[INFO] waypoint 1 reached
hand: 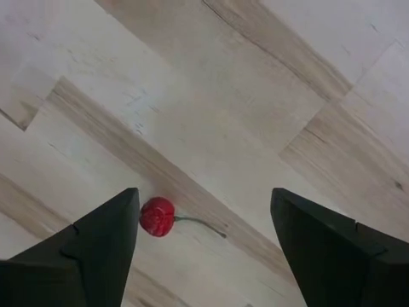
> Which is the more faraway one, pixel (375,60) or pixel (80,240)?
pixel (375,60)
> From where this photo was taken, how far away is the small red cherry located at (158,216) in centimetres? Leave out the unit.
16
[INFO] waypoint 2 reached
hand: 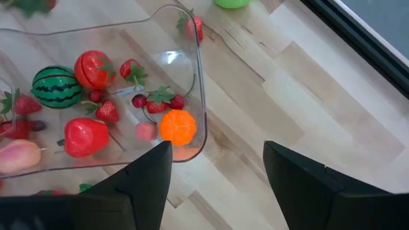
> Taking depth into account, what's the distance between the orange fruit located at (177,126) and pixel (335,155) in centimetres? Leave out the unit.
23
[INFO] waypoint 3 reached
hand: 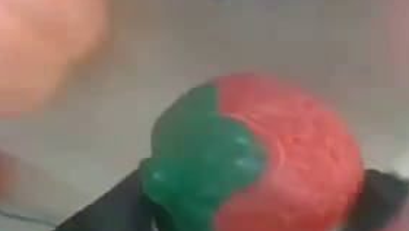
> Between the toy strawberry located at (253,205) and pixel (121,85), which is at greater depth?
pixel (121,85)
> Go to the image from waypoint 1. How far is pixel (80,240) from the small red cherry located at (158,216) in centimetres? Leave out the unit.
10
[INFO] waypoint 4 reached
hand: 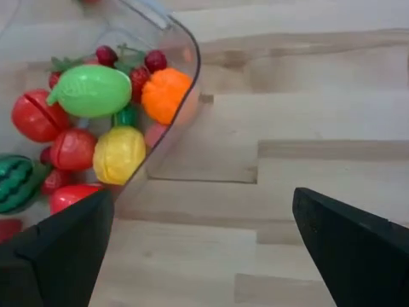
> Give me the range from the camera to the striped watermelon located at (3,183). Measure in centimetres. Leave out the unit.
25
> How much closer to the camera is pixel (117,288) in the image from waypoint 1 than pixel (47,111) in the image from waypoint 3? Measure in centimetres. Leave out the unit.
7
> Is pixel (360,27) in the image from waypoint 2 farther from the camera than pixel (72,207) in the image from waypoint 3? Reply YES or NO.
YES
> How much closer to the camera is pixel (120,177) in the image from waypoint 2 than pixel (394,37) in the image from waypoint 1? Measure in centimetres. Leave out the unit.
9
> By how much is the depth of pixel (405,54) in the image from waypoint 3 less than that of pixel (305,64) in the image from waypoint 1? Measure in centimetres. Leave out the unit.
4
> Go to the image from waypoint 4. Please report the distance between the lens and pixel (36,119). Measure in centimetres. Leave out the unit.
25
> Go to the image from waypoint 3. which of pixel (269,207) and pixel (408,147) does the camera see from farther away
pixel (408,147)
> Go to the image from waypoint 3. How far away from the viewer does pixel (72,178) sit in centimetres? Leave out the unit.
16
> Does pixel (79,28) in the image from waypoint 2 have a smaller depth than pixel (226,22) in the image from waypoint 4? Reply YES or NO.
NO
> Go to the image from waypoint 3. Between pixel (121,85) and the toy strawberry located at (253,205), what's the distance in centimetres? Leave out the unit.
7
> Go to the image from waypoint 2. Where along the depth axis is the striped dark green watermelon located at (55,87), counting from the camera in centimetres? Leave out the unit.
28
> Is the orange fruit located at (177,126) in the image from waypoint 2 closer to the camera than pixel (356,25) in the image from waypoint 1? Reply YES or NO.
NO
